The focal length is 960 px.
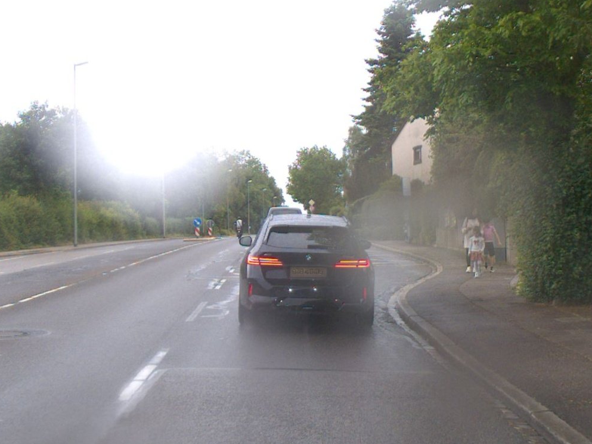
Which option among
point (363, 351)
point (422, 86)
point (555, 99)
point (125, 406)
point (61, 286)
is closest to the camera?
point (125, 406)

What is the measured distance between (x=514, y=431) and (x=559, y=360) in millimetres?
2740

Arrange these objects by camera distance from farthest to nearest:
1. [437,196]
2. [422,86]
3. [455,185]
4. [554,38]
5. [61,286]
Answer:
[437,196] → [455,185] → [61,286] → [422,86] → [554,38]

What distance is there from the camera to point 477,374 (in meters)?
9.62

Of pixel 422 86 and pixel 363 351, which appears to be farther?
pixel 422 86

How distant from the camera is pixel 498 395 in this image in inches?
332

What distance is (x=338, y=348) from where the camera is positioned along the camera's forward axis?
12219 mm

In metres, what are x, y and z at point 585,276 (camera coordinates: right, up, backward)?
(4.36, -0.79, -14.48)

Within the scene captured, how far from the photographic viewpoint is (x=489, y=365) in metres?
9.69

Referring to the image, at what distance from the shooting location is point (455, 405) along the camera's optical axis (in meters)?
8.07

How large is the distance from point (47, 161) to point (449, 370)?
158 feet

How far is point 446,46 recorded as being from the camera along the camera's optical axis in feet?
52.8

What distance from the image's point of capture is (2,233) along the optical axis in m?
47.8

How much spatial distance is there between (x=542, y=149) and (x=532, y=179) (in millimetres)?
607

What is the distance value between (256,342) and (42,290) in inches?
369

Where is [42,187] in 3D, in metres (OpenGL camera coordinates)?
(-14.74, 1.91, -55.99)

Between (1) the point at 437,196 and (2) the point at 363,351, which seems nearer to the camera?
(2) the point at 363,351

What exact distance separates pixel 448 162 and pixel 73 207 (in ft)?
115

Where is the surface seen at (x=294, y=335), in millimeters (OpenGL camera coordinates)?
(-11, -1373, -12227)

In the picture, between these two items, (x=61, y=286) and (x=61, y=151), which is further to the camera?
(x=61, y=151)

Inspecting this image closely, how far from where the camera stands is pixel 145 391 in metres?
8.42

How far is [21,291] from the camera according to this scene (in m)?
20.2

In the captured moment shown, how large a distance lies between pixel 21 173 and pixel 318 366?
4791 centimetres
